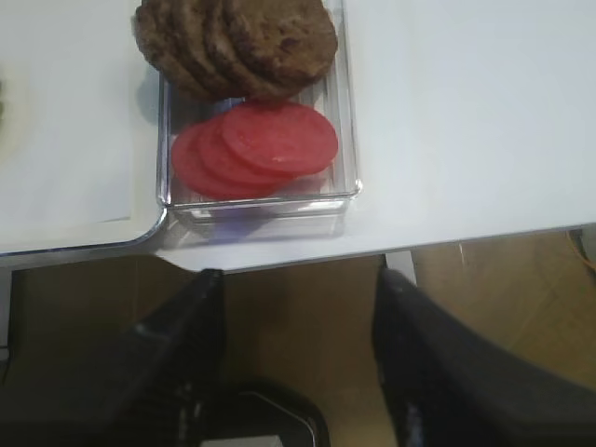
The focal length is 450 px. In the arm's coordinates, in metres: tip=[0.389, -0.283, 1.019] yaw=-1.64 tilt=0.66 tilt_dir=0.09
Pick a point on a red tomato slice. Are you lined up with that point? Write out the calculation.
Red tomato slice: pixel (220, 162)
Where the gripper would land, going straight down: (345, 331)
Error right in the picture ≈ -0.070 m
Error up in the picture ≈ 0.101 m
Picture right, in the arm's axes = (cos(yaw), sin(yaw)) = (cos(-1.64), sin(-1.64)) = (-0.069, -0.998)
Picture up, in the arm's axes = (-sin(yaw), cos(yaw)) = (0.998, -0.069)
Move = error right × picture right + error up × picture up = -0.070 × (-0.069, -0.998) + 0.101 × (0.998, -0.069) = (0.106, 0.063) m
Goal = tip + move = (0.389, -0.283) + (0.106, 0.063) = (0.495, -0.220) m
Length of the move = √(0.106² + 0.063²) = 0.123 m
Lined up (within 0.02 m)? 0.123 ≥ 0.02, so no
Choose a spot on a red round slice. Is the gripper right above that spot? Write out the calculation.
Red round slice: pixel (286, 139)
Where the gripper would land, going straight down: (345, 331)
Error right in the picture ≈ -0.029 m
Error up in the picture ≈ 0.124 m
Picture right, in the arm's axes = (cos(yaw), sin(yaw)) = (cos(-1.64), sin(-1.64)) = (-0.069, -0.998)
Picture up, in the arm's axes = (-sin(yaw), cos(yaw)) = (0.998, -0.069)
Move = error right × picture right + error up × picture up = -0.029 × (-0.069, -0.998) + 0.124 × (0.998, -0.069) = (0.126, 0.020) m
Goal = tip + move = (0.389, -0.283) + (0.126, 0.020) = (0.515, -0.263) m
Length of the move = √(0.126² + 0.020²) = 0.128 m
Lined up (within 0.02 m)? 0.128 ≥ 0.02, so no
